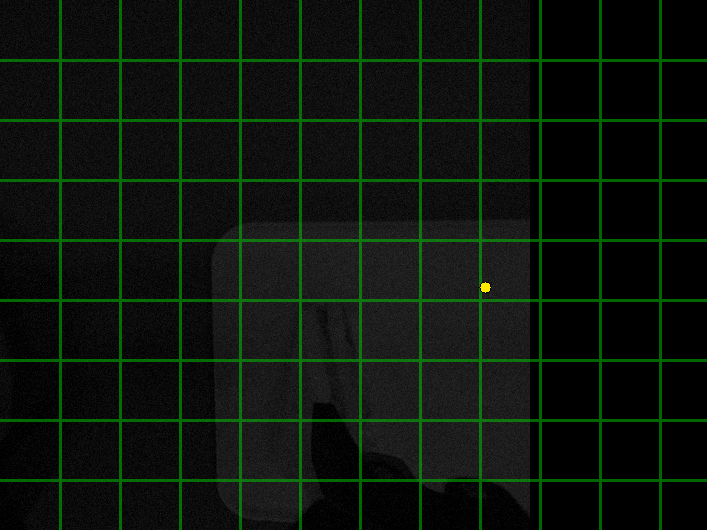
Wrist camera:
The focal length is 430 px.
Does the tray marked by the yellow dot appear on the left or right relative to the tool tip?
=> right
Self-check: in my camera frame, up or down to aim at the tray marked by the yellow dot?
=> up
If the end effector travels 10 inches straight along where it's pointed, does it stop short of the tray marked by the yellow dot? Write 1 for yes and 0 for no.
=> 0
